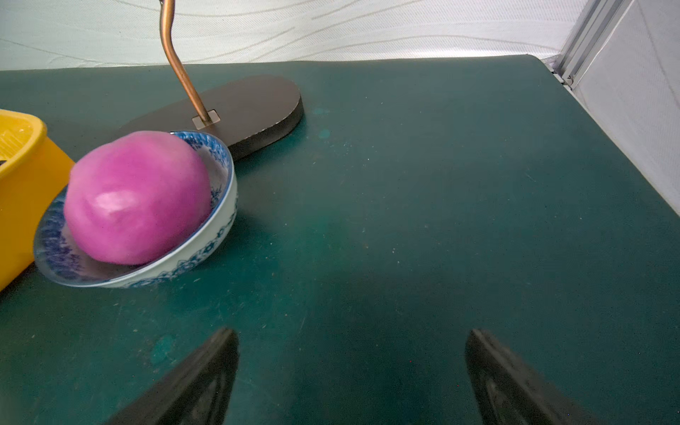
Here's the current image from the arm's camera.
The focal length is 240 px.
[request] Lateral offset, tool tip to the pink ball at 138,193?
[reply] My estimate is 121mm to the left.
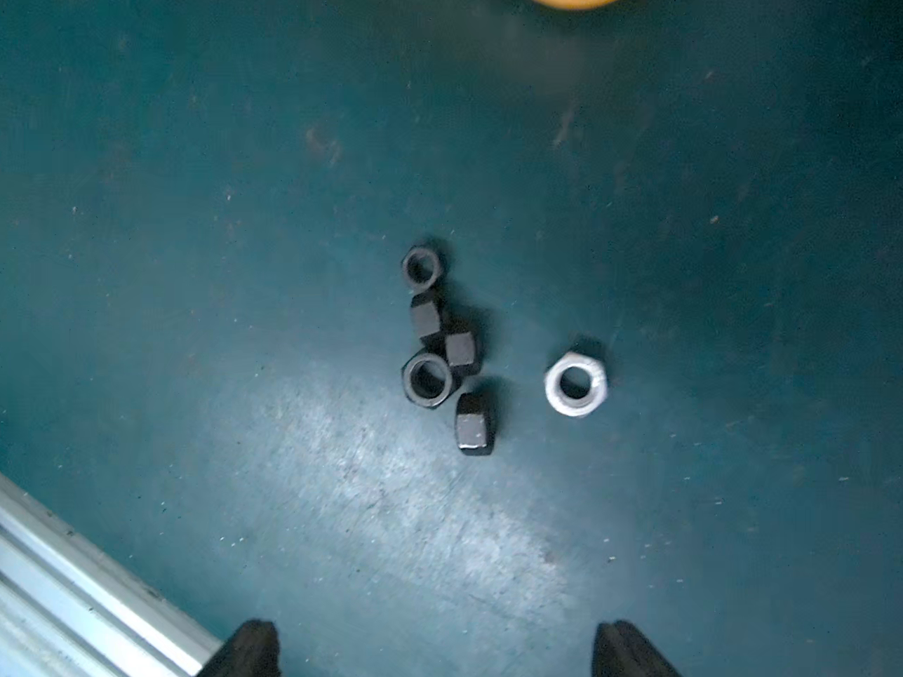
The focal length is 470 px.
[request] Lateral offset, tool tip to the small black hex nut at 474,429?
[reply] My estimate is 22mm to the right.
